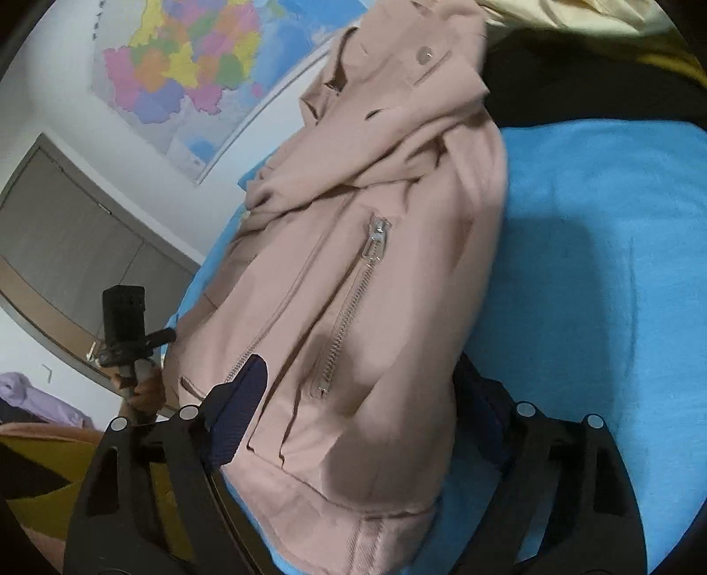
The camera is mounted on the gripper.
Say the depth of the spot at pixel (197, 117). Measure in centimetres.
48.2cm
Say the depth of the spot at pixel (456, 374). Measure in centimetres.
9.4cm
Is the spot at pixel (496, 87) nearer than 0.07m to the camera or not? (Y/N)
N
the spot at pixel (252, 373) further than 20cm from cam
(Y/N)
N
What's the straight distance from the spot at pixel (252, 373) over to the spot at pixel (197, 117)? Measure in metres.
0.678m
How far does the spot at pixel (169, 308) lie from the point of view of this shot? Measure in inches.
51.5in
